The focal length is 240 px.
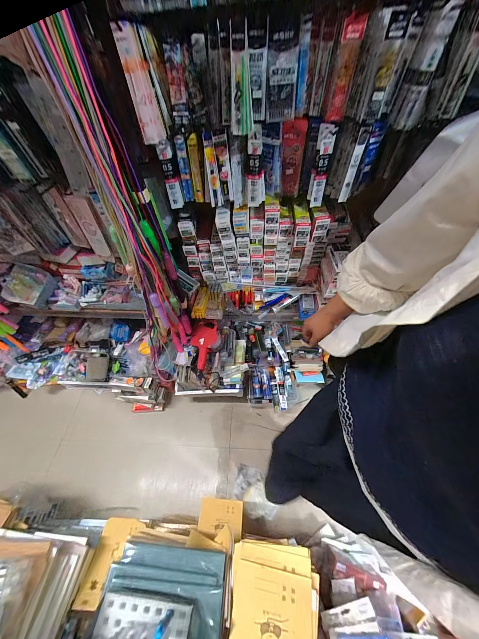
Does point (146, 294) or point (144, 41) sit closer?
point (144, 41)

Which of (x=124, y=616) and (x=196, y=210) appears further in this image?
(x=196, y=210)

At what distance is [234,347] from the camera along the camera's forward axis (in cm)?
101.6

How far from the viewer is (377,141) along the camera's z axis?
0.57 metres

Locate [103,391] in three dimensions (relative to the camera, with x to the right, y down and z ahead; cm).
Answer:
(-70.2, 37.1, 121.2)

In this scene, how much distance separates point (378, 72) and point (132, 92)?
1.665ft

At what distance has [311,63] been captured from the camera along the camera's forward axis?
0.55m

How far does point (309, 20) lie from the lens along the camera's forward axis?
0.49 meters

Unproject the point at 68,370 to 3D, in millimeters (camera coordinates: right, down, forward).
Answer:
(-796, 239, 1095)

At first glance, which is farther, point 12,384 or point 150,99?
point 12,384

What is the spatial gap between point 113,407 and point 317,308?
109.4 cm

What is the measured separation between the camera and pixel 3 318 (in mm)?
1036

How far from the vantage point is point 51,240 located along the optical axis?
0.87m

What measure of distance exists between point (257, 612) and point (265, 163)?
0.94 m

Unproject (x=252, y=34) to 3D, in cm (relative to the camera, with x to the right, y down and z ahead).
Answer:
(2.5, -55.1, 45.6)

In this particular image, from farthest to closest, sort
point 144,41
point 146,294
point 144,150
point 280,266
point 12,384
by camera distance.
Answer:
point 12,384
point 280,266
point 146,294
point 144,150
point 144,41

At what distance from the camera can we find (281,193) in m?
0.72

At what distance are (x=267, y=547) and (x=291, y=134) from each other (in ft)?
3.08

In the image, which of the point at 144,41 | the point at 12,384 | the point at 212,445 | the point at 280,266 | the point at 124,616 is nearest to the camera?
the point at 124,616

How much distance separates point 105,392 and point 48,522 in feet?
1.68

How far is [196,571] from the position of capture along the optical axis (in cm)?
47.0

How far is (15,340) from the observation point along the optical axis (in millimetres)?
1106

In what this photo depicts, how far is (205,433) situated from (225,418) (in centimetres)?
10.7
